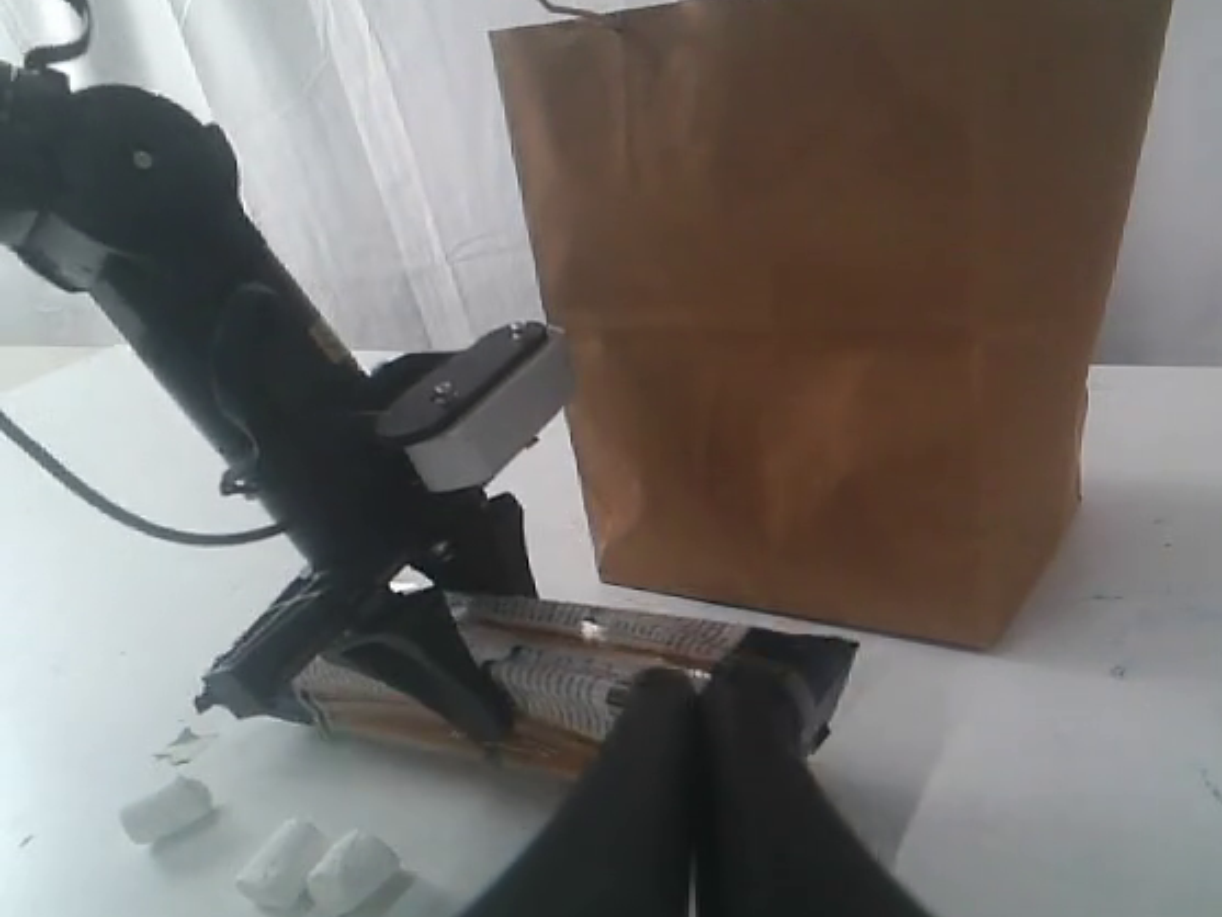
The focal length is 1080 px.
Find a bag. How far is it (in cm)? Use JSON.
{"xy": [834, 314], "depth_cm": 43.4}
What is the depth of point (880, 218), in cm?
40.7
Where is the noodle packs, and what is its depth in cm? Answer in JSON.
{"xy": [571, 665], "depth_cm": 38.3}
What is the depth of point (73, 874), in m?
0.454
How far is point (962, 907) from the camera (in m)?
0.352
